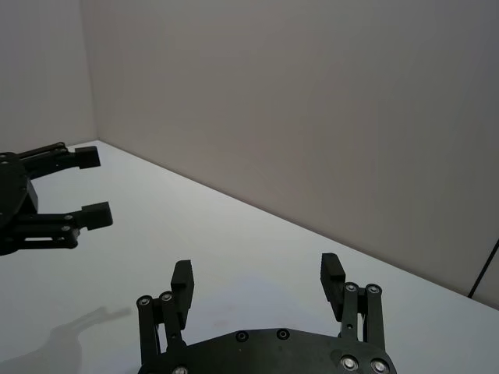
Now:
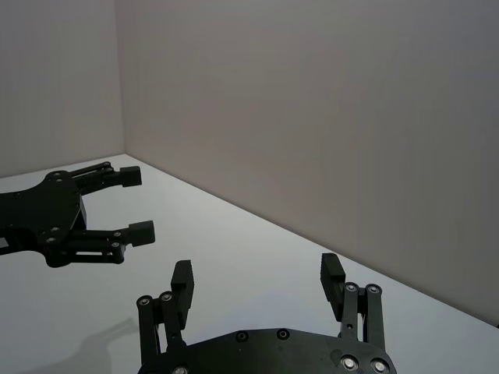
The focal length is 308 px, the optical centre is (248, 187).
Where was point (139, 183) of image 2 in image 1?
[98, 164]
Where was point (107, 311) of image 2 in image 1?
[77, 301]
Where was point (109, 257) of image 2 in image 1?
[61, 242]
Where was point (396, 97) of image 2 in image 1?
[369, 70]
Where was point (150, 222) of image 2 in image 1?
[106, 203]
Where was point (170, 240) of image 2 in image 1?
[144, 226]
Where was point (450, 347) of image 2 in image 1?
[423, 318]
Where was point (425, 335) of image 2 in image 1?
[400, 307]
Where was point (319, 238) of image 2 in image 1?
[297, 217]
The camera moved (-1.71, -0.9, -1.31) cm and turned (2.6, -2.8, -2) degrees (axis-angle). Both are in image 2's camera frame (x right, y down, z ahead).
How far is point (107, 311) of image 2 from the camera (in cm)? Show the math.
Same point in image 1: (77, 301)
Lens distortion: small
With the camera's turn undone = (77, 301) rotated by (-2.6, 2.8, 2) degrees = (89, 308)
Parallax in x = 89 - 107 = -18 px
Pixels from centre = 89 - 248 = -159 px
Depth = (focal length · move right - pixels from centre · move ahead) / parallax = (308 · (-1.71) - (-159) · (-1.31)) / (-18) = (-526.68 - 208.29) / (-18) = -734.97 / (-18) = 40.8 cm
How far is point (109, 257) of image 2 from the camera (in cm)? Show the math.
Same point in image 1: (61, 242)
Lens distortion: small
With the camera's turn undone = (61, 242) rotated by (-2.6, 2.8, 2) degrees = (78, 249)
Parallax in x = 78 - 109 = -31 px
Pixels from centre = 78 - 248 = -170 px
Depth = (focal length · move right - pixels from centre · move ahead) / parallax = (308 · (-1.71) - (-170) · (-1.31)) / (-31) = (-526.68 - 222.7) / (-31) = -749.38 / (-31) = 24.2 cm
